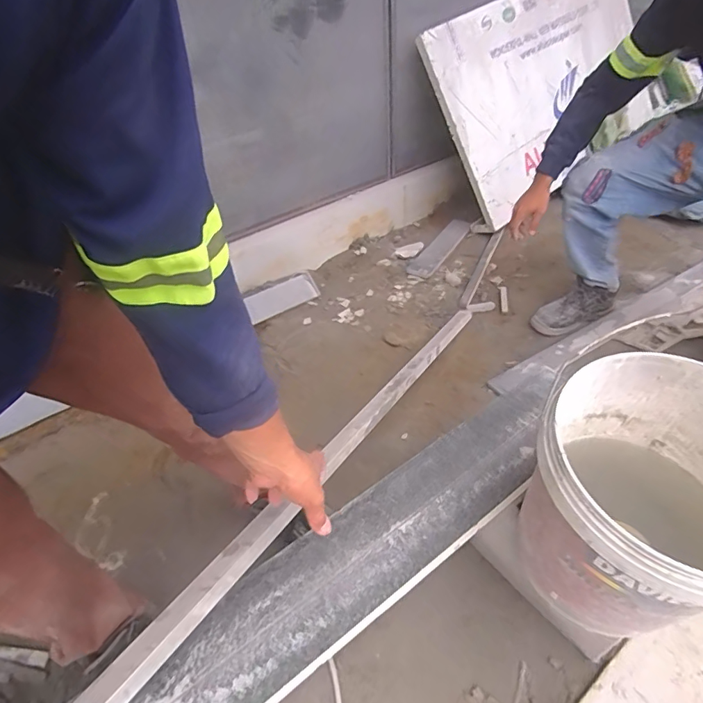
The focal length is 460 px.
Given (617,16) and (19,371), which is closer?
(19,371)

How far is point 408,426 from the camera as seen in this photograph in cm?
118.7

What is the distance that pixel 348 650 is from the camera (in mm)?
853

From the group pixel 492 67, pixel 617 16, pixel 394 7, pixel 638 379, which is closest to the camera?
pixel 638 379

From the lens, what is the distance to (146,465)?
118.6 centimetres

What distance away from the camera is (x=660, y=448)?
2.386 feet

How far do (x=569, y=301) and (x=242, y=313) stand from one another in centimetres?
122.7

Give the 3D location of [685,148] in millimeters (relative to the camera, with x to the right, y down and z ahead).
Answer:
(769, -467, 1061)

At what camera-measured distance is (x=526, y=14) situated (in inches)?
69.07

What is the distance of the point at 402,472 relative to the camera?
0.861 metres

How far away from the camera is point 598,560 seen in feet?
1.785

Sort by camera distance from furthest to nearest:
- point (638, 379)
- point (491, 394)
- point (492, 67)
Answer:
point (492, 67), point (491, 394), point (638, 379)

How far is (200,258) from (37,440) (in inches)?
48.20

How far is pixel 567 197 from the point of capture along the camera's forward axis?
1147mm

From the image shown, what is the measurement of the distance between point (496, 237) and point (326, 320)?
80.9cm

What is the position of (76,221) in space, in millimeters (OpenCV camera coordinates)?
(-167, -79, 281)

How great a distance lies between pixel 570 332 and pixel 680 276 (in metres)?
0.522

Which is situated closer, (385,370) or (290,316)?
(385,370)

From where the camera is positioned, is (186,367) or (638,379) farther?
(638,379)

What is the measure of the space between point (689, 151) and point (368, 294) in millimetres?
961

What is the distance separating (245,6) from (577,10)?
1.385 metres

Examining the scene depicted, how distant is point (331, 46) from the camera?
1.669 m

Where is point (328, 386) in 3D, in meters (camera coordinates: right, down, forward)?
(-0.064, 0.099, 1.305)
